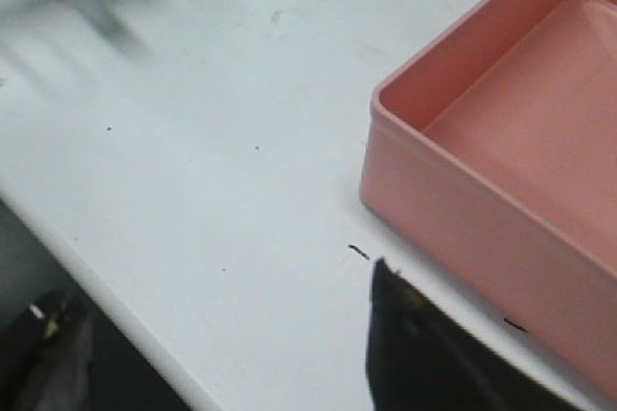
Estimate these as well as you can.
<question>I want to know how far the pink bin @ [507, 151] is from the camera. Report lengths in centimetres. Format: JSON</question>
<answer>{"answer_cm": 45.8}</answer>
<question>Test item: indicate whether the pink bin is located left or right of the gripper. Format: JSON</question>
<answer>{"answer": "right"}</answer>
